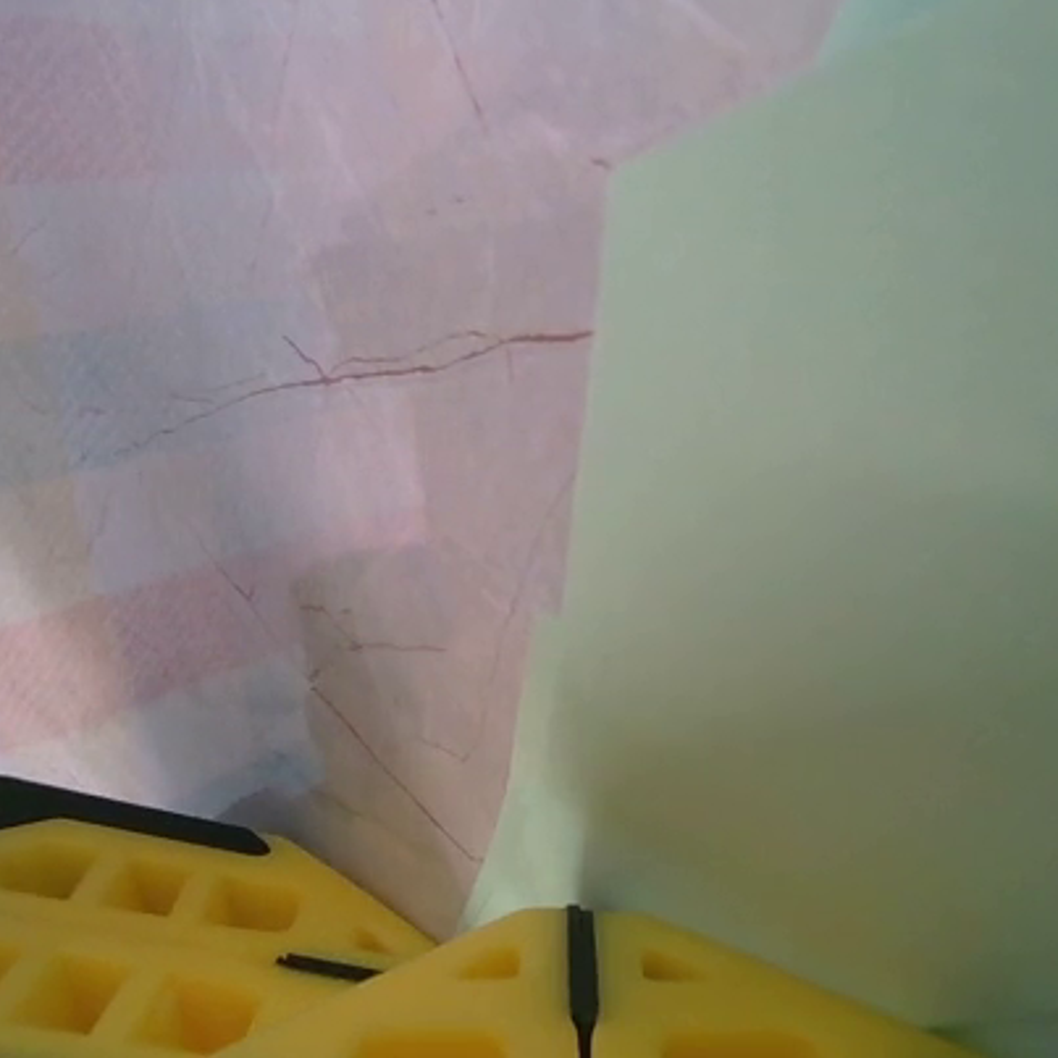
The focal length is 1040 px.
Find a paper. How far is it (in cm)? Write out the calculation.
Pixel: (988, 678)
Edges: (951, 3), (951, 1019)
Size in pixels = 1019 - 3 = 1016 px
True size ≈ 6.0 cm
Depth = focal length × true size / size in pixels = 1040 × 6.0 / 1016 = 6.1 cm
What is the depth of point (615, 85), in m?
0.065
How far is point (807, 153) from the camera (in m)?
0.057
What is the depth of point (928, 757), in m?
0.063
